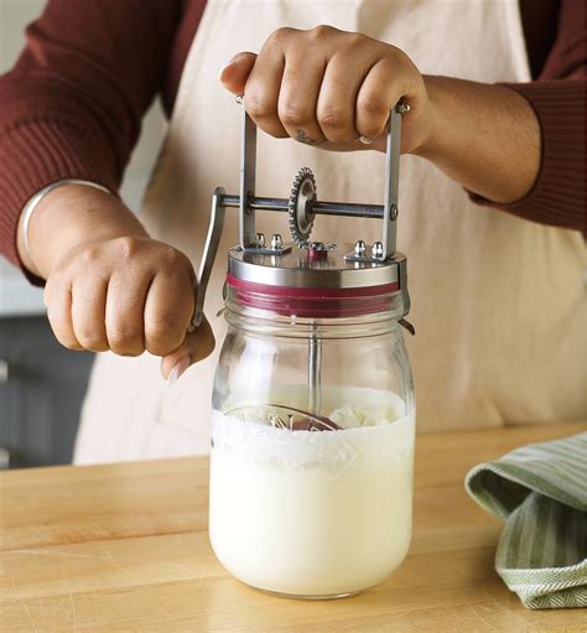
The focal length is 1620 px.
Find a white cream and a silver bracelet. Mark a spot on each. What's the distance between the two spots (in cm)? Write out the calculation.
White cream: pixel (313, 498), depth ≈ 81.4 cm
Silver bracelet: pixel (41, 197), depth ≈ 100.8 cm
Difference across the image ≈ 23.5 cm
Depth difference = 100.8 - 81.4 = 19.4 cm
Straight-line distance = √(difference across the image² + depth difference²) = √(23.5² + 19.4²) = 30.5 cm
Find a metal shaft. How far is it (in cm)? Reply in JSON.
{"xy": [316, 207], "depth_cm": 82.6}
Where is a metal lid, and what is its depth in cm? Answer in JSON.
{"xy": [316, 270], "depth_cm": 79.0}
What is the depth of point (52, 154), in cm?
104.1
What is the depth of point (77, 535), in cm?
90.6
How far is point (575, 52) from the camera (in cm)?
111.4
